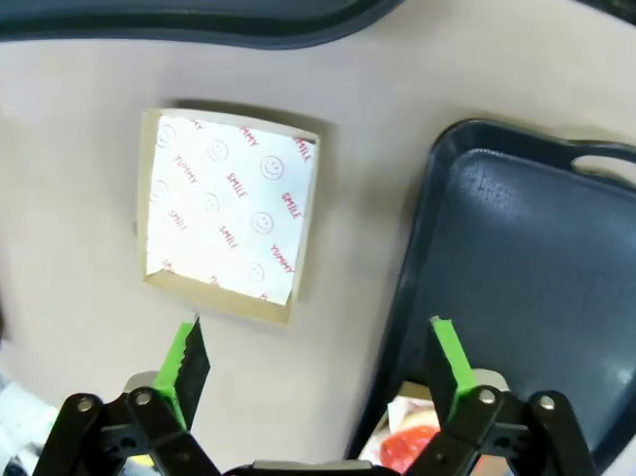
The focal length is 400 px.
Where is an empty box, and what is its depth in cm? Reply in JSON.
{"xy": [229, 211], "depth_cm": 30.8}
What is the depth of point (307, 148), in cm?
27.6
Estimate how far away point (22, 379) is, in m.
0.489
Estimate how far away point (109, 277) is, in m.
0.362
